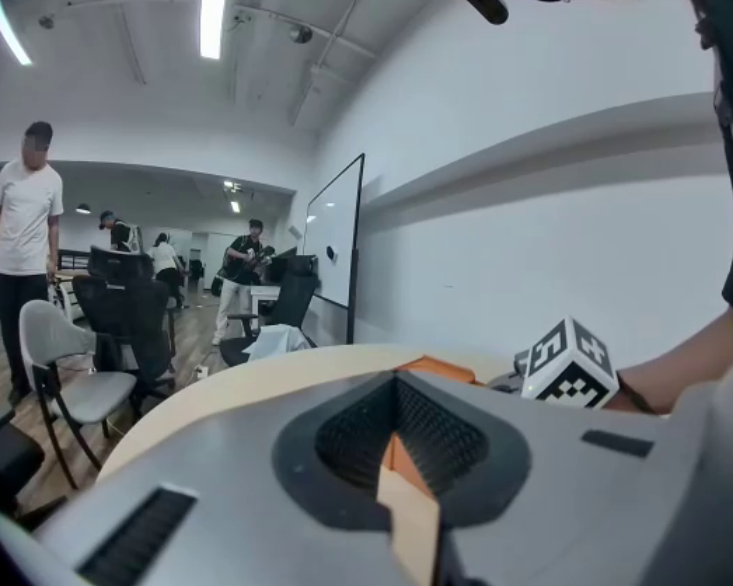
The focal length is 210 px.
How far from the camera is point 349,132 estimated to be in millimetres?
1650

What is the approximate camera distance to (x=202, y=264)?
4576mm

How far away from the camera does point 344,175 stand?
4.285ft

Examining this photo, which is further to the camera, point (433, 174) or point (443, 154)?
point (433, 174)

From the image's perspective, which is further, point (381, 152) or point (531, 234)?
point (381, 152)

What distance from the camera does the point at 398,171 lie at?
3.282ft

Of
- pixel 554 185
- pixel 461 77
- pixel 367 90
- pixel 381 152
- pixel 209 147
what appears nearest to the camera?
pixel 554 185

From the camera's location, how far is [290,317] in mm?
1578

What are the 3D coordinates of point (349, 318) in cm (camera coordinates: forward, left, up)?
(111.8, 8.9, -13.7)

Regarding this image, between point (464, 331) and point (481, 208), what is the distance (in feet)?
1.752

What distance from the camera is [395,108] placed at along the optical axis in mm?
1028

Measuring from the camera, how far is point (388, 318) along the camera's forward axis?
1.329 meters

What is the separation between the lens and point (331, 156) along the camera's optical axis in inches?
80.26

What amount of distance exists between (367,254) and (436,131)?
98.0 cm

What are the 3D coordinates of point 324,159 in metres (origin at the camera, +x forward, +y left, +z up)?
(2.275, 0.548, 1.616)

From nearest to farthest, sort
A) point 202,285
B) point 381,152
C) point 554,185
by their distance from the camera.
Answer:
point 554,185, point 381,152, point 202,285

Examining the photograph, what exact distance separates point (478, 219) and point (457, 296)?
1.145 ft

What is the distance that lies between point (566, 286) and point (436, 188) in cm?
75.7

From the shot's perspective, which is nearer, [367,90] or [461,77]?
[461,77]

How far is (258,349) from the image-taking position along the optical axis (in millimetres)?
1168

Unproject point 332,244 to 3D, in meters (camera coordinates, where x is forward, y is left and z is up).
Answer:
(1.390, 0.229, 0.321)

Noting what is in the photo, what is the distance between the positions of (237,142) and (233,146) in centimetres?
8.3

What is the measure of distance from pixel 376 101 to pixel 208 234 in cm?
496.4
